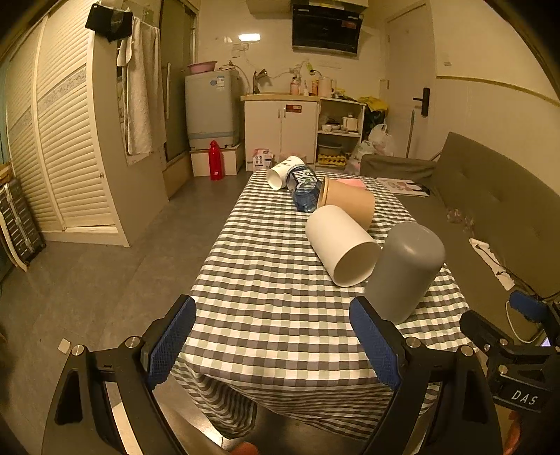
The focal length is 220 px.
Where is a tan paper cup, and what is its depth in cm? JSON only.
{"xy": [349, 253], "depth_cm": 23.9}
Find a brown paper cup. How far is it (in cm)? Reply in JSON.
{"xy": [356, 201], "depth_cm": 31.6}
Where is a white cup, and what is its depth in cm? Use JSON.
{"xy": [277, 174], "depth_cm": 48.2}
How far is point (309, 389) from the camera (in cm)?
16.7
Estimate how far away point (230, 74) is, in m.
1.510
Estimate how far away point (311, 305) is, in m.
0.237
